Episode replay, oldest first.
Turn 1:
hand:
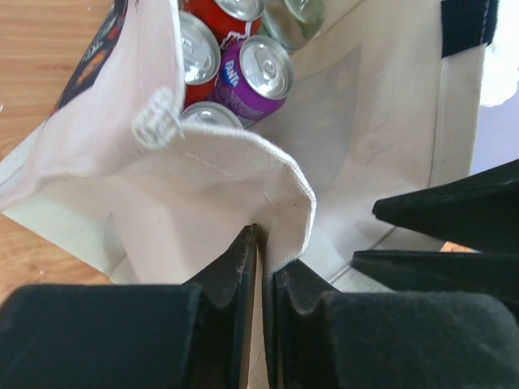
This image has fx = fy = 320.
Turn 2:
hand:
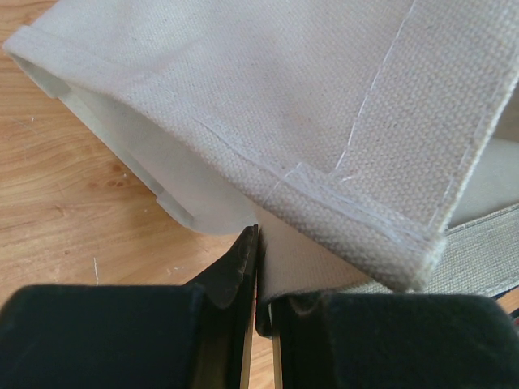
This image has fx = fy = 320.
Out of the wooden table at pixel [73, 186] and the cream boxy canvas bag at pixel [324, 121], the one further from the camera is the wooden table.
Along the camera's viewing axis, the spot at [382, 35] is 8.4cm out.
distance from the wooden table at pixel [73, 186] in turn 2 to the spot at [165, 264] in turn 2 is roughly 8.2cm
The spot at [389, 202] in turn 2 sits 6.7cm from the camera.
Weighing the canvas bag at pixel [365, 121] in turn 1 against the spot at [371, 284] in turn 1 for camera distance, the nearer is the spot at [371, 284] in turn 1.
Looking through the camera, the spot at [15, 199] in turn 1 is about 21.7cm away.
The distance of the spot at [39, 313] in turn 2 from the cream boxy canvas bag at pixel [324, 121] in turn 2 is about 6.9cm.
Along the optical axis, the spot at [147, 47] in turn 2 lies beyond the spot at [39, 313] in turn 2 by 7.7cm.
